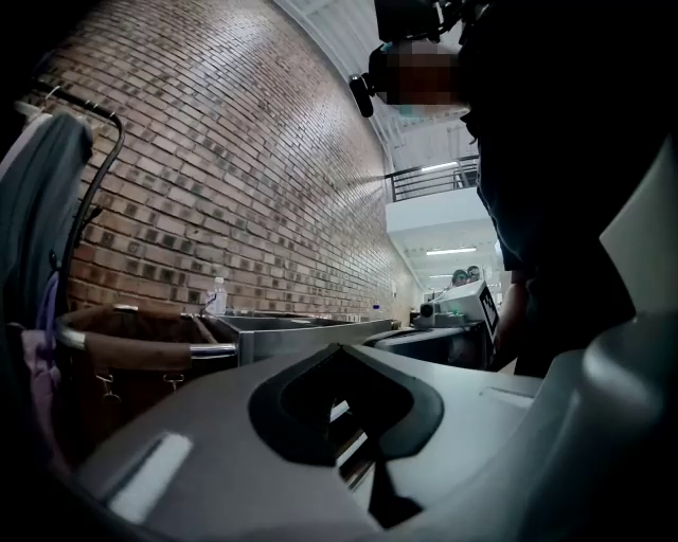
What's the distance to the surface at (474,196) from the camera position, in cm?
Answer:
It's 202.7 cm away.
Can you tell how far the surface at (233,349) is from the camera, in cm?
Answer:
Looks like 21.7 cm.
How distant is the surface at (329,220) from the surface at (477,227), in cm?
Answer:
About 266.6 cm, straight-line.
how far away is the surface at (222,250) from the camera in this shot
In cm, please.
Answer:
Around 59.5 cm.
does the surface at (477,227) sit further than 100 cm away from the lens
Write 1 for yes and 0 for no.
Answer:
1
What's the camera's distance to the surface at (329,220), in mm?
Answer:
Around 1296 mm.
